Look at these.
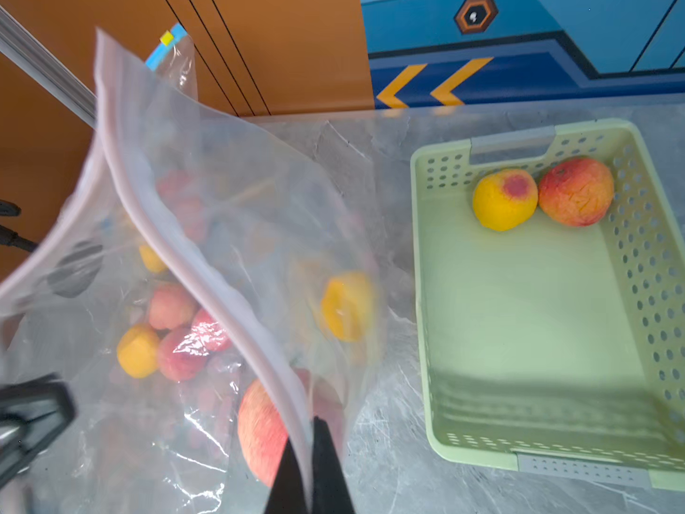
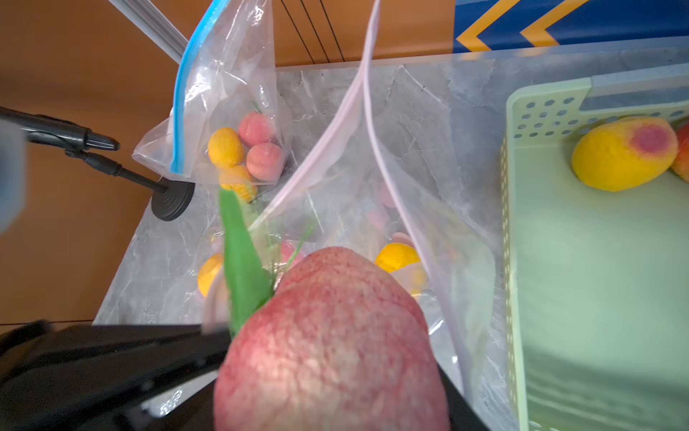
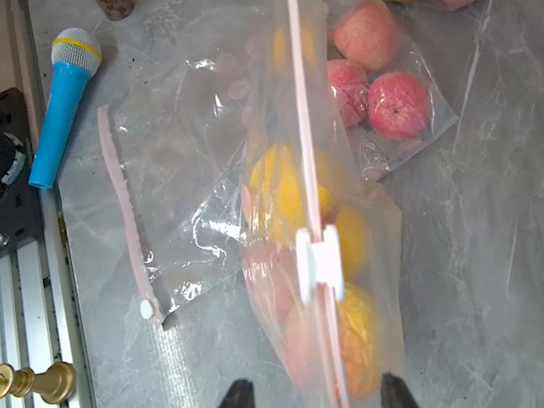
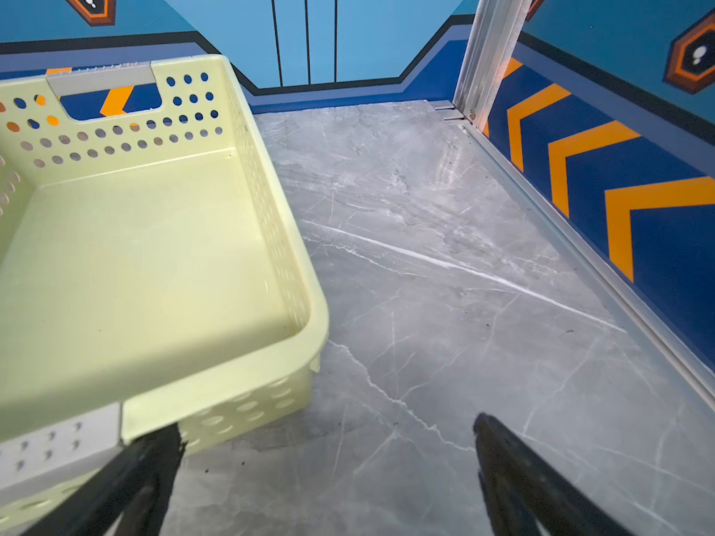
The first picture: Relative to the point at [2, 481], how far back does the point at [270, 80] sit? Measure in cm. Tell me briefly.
43.4 centimetres farther.
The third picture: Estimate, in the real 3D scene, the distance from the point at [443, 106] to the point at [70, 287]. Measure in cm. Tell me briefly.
Somewhere around 41.1 centimetres.
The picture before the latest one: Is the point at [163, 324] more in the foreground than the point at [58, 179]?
yes
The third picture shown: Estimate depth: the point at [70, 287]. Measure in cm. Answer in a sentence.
That's 44.6 centimetres.
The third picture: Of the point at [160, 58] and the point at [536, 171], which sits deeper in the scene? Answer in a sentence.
That's the point at [160, 58].
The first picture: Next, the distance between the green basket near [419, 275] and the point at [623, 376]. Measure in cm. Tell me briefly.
Looks like 21.1 centimetres.
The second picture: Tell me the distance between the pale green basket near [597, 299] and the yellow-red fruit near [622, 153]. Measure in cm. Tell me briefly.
Straight line: 12.8 centimetres.
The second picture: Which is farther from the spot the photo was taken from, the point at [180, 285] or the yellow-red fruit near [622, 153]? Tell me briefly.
Farther: the point at [180, 285]
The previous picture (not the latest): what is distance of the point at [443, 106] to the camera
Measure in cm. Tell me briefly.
Roughly 39.9 centimetres from the viewpoint.
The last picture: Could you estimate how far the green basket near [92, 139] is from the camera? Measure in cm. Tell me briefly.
Maybe 22.8 centimetres.
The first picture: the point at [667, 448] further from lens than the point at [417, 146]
no
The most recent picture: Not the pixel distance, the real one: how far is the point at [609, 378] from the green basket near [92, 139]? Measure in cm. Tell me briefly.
About 40.1 centimetres, straight-line.
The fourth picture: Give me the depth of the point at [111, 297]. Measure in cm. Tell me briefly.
About 18.5 centimetres from the camera.
